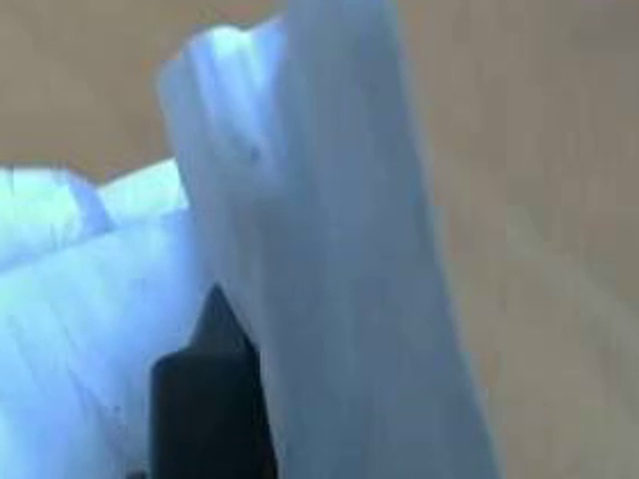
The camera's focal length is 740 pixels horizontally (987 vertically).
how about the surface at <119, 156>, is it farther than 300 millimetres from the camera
Nope.
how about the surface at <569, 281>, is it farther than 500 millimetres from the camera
Nope.
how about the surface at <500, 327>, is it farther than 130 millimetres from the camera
Yep.
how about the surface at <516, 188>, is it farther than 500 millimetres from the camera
Nope.
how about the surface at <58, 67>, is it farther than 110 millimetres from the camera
Yep.
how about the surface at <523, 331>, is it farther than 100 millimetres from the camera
Yep.
